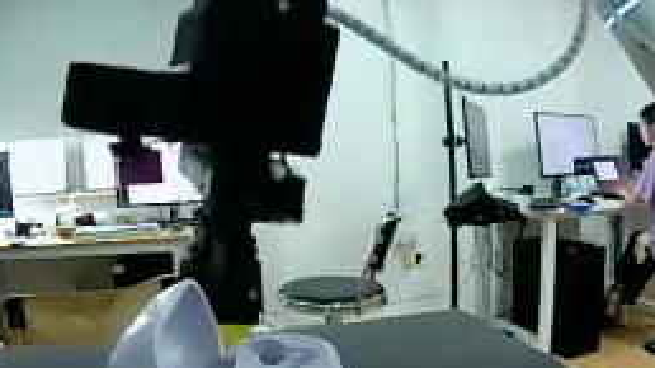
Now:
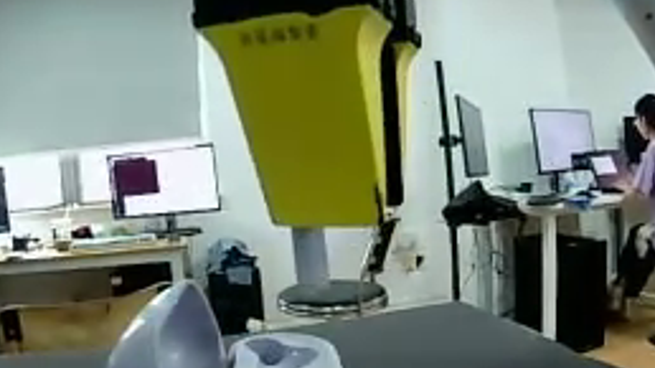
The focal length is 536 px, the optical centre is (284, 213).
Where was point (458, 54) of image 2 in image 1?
[465, 55]
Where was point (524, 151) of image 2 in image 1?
[527, 154]
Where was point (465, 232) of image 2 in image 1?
[466, 232]
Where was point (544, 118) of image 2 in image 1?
[548, 122]
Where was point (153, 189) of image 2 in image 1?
[157, 178]
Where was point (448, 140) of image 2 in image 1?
[452, 141]
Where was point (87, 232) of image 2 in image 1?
[91, 219]
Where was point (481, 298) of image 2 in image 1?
[479, 299]
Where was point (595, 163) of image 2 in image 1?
[597, 169]
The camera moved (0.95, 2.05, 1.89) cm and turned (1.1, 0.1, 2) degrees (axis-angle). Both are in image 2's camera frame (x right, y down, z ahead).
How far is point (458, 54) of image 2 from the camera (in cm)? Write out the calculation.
Same point in image 1: (465, 55)
Lens distortion: too large to triangulate
Depth ≈ 287.5 cm
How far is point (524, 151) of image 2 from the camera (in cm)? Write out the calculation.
Same point in image 1: (527, 154)
Lens distortion: too large to triangulate
Depth ≈ 293.3 cm
